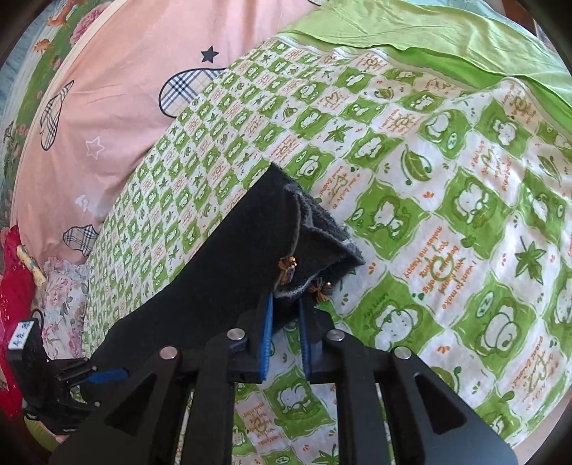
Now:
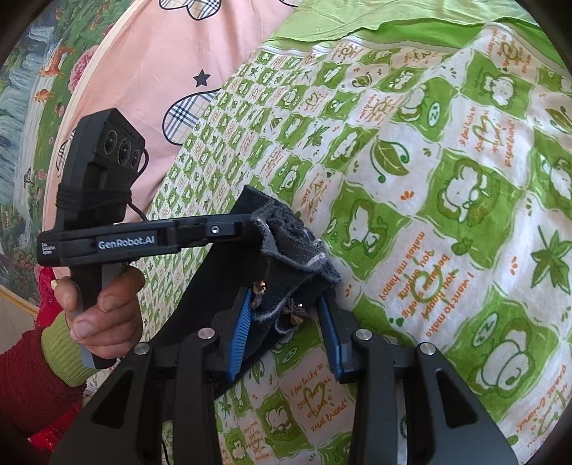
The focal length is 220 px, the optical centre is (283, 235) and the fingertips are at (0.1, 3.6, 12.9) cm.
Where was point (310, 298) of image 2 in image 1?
[337, 277]
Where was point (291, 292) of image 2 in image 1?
[320, 271]
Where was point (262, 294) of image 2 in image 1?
[293, 269]
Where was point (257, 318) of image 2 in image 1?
[286, 294]
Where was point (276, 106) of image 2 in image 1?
[291, 96]
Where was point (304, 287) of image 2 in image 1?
[333, 267]
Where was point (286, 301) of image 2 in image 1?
[314, 279]
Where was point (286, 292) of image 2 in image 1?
[317, 270]
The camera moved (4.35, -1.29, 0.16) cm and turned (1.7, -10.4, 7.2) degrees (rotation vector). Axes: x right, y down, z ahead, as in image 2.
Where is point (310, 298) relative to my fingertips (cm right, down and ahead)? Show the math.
In image 1: (337, 277)
Lens distortion: small
Without the rotation = (337, 277) rotated by (-1.7, 10.4, -7.2) degrees = (388, 277)
Disparity in x = 388 − 310 = 78 px
Pixels from centre = 388 − 283 = 105 px
Depth = (focal length × move right − pixels from centre × move ahead) ÷ disparity = (220 × 4.35 − 105 × 0.16) ÷ 78 = (957 − 16.8) ÷ 78 = 940.2 ÷ 78 = 12.1 cm
Right of the camera = (x − centre x) × depth ÷ focal length = (310 − 283) × 12.1 ÷ 220 = 1.5 cm
Down from the camera = (y − centre y) × depth ÷ focal length = (298 − 235) × 12.1 ÷ 220 = 3.5 cm
From the fingertips = (right, down, depth) − fingertips = (1.5, 3.5, 12.1) − (0.1, 3.6, 12.9) = (1.4, -0.1, -0.8) cm
If I closed now, would that point be between the fingertips? yes
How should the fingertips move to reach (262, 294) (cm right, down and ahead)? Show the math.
In image 1: (293, 269)
Lens distortion: small
Without the rotation = (293, 269) rotated by (-1.7, 10.4, -7.2) degrees = (339, 273)
Disparity in x = 339 − 262 = 77 px
Pixels from centre = 339 − 283 = 56 px
Depth = (focal length × move right − pixels from centre × move ahead) ÷ disparity = (220 × 4.35 − 56 × 0.16) ÷ 77 = (957 − 8.96) ÷ 77 = 948.04 ÷ 77 = 12.3 cm
Right of the camera = (x − centre x) × depth ÷ focal length = (262 − 283) × 12.3 ÷ 220 = -1.2 cm
Down from the camera = (y − centre y) × depth ÷ focal length = (294 − 235) × 12.3 ÷ 220 = 3.3 cm
From the fingertips = (right, down, depth) − fingertips = (-1.2, 3.3, 12.3) − (0.1, 3.6, 12.9) = (-1.3, -0.3, -0.6) cm
If I closed now, would that point be between the fingertips? yes
